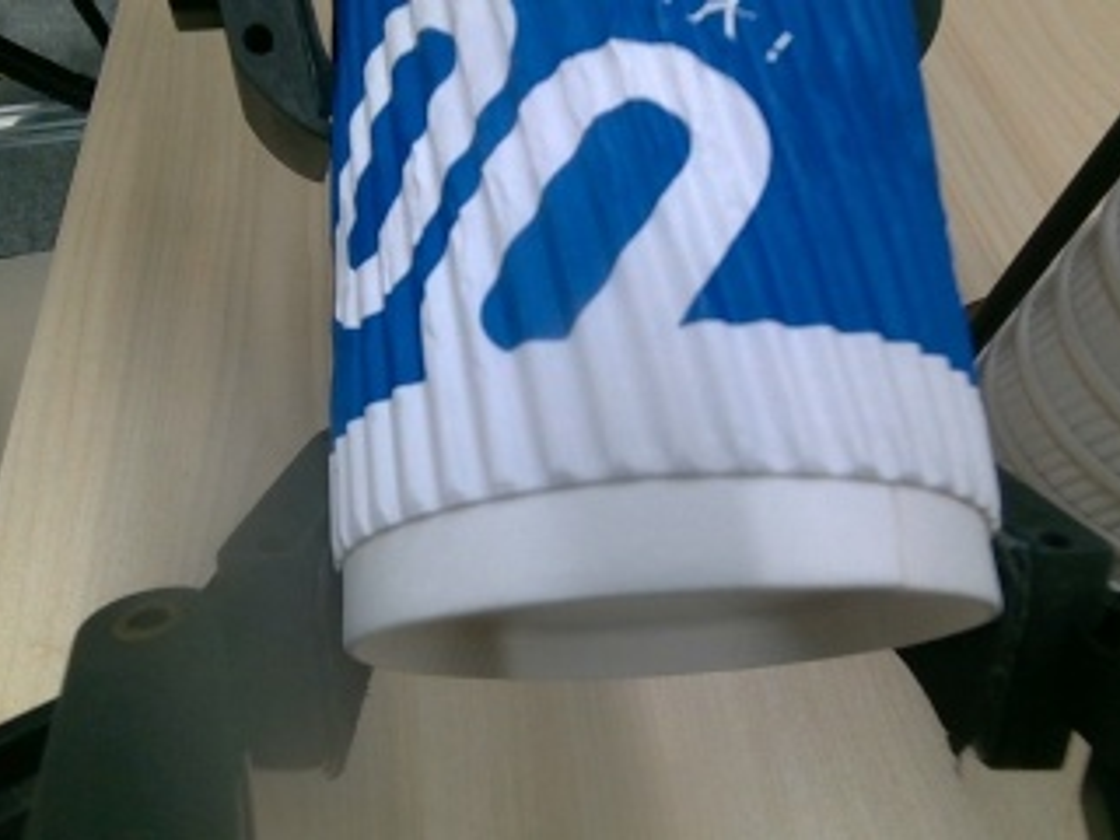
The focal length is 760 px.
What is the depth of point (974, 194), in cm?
25.0
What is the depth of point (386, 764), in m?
0.164
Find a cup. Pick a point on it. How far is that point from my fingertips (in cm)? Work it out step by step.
Where the fingertips would meet: pixel (615, 463), depth ≈ 11.2 cm
Cup: pixel (663, 463), depth ≈ 5.4 cm
Ahead = object depth - fingertip depth = 5.4 - 11.2 = -5.8 cm
Right of the fingertips ≈ -0.1 cm
Down from the fingertips ≈ -0.3 cm
Straight-line distance = sqrt(ahead^2 + right^2 + down^2) = sqrt((-5.8)^2 + (-0.1)^2 + (-0.3)^2) = 5.8 cm
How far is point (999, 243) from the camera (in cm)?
23.9
